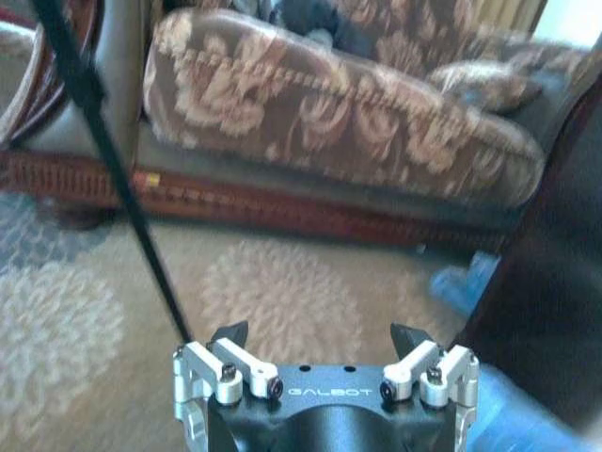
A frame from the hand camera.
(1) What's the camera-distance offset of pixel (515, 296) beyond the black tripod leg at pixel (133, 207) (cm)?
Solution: 41.2 centimeters
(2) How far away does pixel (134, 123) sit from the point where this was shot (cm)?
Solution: 71.3 centimeters
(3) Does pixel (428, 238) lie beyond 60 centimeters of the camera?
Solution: Yes
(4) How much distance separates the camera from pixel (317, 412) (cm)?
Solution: 11.7 centimeters
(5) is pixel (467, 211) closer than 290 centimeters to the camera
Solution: Yes
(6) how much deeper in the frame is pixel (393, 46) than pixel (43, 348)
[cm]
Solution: 82.8 centimeters
